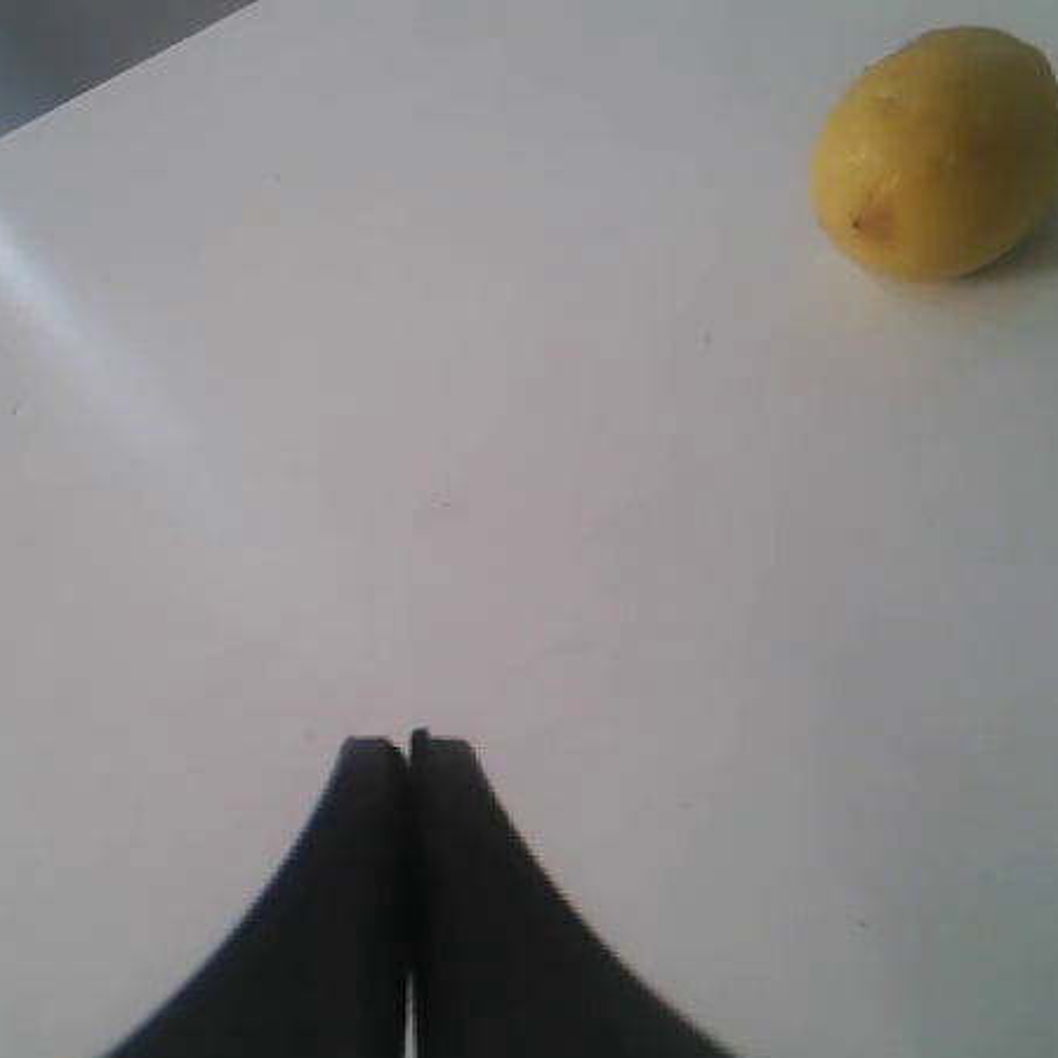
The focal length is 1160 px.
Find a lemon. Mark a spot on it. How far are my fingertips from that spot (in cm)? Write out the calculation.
Where the fingertips would meet: pixel (406, 821), depth ≈ 12.0 cm
Lemon: pixel (941, 154), depth ≈ 26.7 cm
Forward = object depth − fingertip depth = 26.7 − 12.0 = 14.7 cm
Right of the fingertips ≈ 12.4 cm
Down from the fingertips ≈ -11.3 cm
Distance = √(forward² + right² + down²) = √(14.7² + 12.4² + (-11.3)²) = 22.3 cm
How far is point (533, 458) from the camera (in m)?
0.33
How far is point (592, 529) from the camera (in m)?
0.30
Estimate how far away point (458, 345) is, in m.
0.38
